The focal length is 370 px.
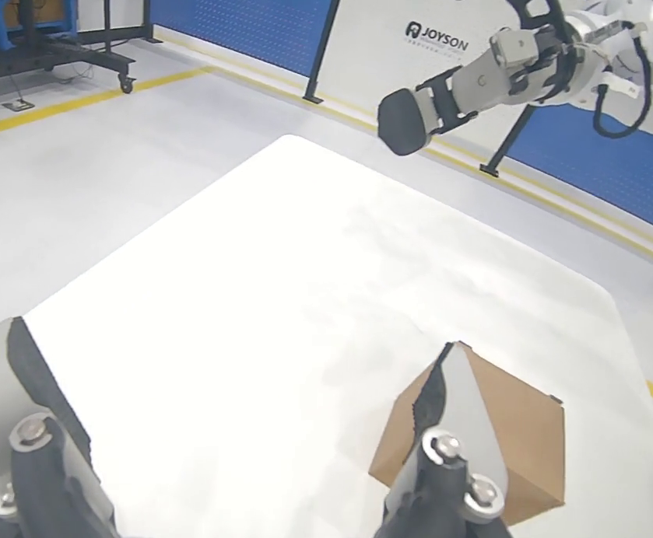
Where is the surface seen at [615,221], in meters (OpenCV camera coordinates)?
(2.051, -0.324, 3.085)

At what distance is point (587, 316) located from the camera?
1.900 feet

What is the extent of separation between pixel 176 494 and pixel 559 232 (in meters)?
2.916

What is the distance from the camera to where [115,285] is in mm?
295

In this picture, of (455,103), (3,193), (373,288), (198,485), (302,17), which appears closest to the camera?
(198,485)

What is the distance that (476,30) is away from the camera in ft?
8.853

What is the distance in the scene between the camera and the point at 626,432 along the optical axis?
412mm

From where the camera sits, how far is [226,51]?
317.1 centimetres

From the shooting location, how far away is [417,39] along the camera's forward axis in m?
2.809

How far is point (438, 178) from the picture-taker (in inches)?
105.81

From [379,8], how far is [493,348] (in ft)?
9.687

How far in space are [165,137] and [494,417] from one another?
2.066m

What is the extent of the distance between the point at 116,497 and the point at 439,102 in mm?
408

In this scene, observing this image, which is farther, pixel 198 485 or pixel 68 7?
pixel 68 7

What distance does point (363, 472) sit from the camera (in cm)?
25.6

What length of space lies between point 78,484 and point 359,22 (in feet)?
10.777

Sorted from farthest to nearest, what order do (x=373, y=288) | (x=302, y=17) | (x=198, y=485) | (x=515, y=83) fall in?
(x=302, y=17)
(x=373, y=288)
(x=515, y=83)
(x=198, y=485)

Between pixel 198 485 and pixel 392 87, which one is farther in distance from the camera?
pixel 392 87

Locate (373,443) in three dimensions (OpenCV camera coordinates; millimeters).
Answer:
(37, 132, 279)

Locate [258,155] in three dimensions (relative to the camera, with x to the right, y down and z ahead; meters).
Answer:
(-0.103, -0.170, 0.582)

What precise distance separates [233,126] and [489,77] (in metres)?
2.197

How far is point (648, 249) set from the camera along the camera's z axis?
3005mm

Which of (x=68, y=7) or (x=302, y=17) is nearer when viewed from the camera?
(x=68, y=7)
